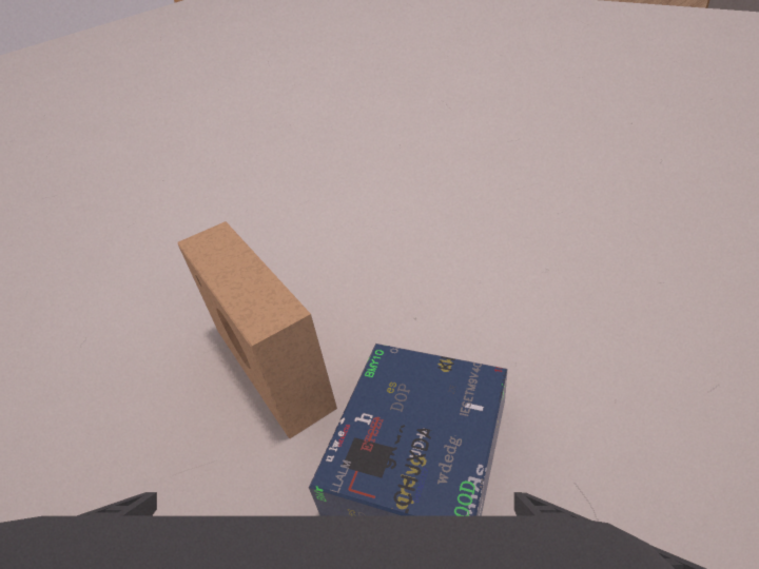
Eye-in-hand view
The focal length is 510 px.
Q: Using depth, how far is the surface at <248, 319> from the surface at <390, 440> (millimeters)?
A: 61 millimetres
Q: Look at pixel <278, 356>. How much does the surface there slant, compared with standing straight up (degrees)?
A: 0°
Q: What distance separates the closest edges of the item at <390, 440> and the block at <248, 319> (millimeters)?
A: 12 millimetres
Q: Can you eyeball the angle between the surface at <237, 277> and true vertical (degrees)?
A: 90°
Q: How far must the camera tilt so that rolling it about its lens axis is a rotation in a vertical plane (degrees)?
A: 41°
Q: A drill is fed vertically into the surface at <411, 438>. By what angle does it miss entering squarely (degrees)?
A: 0°
